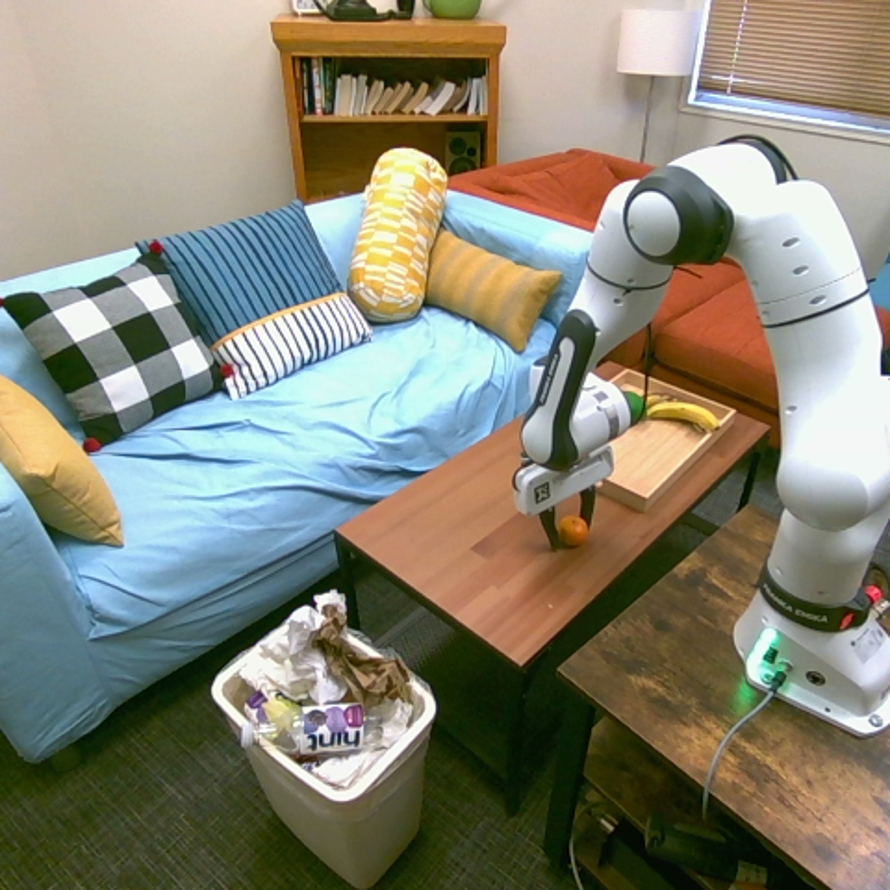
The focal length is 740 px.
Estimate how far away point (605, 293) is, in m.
0.95
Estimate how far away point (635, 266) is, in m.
0.92
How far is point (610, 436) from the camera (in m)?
1.11
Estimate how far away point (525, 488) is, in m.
1.20
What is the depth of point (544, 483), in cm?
122.5
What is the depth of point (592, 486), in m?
1.30
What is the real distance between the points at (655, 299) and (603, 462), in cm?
39.5
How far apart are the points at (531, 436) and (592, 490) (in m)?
0.27
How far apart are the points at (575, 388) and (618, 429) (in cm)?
14.6
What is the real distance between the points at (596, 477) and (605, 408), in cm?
22.3
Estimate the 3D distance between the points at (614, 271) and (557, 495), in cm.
44.0
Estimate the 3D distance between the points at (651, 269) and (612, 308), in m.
0.07
